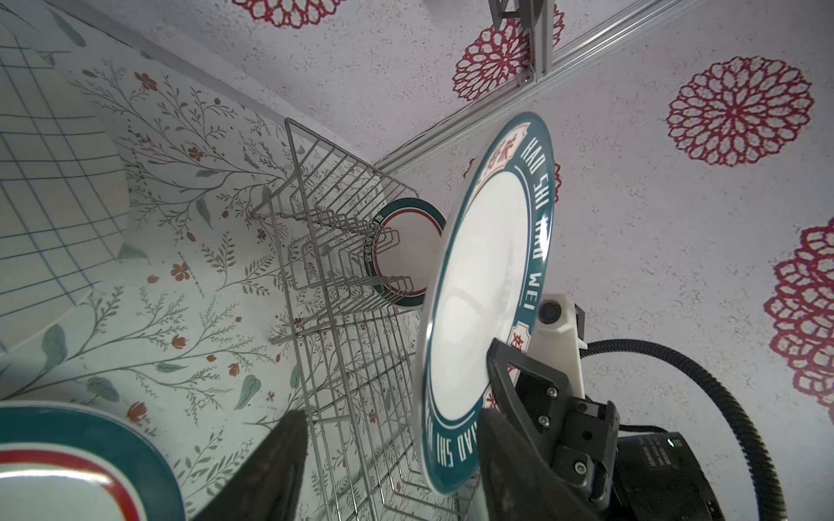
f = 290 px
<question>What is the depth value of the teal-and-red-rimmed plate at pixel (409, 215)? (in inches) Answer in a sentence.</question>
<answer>Judging by eye, the teal-and-red-rimmed plate at pixel (409, 215) is 19.6 inches from the camera.</answer>
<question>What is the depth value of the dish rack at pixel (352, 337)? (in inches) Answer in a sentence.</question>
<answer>Judging by eye, the dish rack at pixel (352, 337) is 17.1 inches from the camera.</answer>
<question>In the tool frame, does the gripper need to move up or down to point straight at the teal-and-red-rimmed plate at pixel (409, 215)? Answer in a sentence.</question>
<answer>In the gripper's own frame, the vertical direction toward the teal-and-red-rimmed plate at pixel (409, 215) is down.</answer>
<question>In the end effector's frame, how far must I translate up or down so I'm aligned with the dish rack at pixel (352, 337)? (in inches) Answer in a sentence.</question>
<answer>The up/down move of the end effector in its own frame that lines it up with the dish rack at pixel (352, 337) is 8.1 inches down.</answer>
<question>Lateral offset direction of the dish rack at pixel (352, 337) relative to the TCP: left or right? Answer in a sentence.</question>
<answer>In the photo, the dish rack at pixel (352, 337) is found to the left of the gripper.</answer>
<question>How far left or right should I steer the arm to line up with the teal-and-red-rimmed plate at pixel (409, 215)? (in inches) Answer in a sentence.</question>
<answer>Seen from the wrist camera, the teal-and-red-rimmed plate at pixel (409, 215) is offset from the fingertips by 0.9 inches to the right.</answer>
